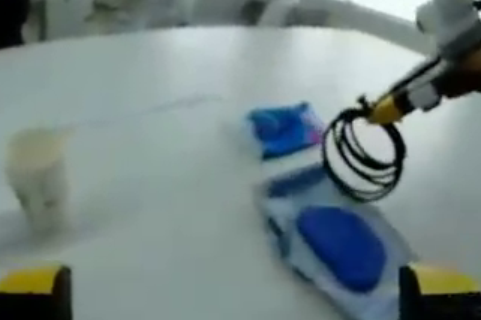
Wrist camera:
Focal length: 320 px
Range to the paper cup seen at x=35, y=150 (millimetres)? Roughly 253 millimetres.
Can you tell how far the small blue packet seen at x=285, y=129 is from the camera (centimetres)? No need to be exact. 47 centimetres, roughly.
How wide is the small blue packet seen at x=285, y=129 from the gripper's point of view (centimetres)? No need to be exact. About 7 centimetres.
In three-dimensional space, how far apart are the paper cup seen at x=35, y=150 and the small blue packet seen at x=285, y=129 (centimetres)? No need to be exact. Best guess: 34 centimetres.
